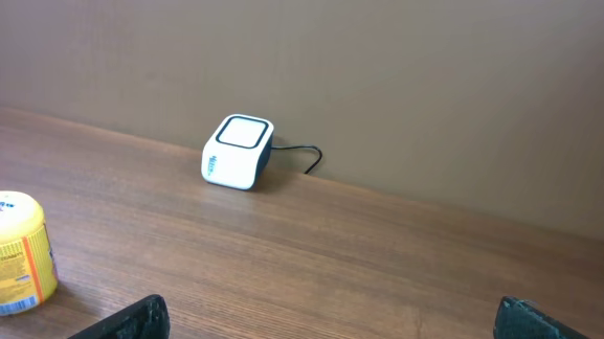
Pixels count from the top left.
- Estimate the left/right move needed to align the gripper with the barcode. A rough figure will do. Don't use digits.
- left two hundred fifty-seven millimetres
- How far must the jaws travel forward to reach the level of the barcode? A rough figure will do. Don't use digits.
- one hundred thirty-nine millimetres
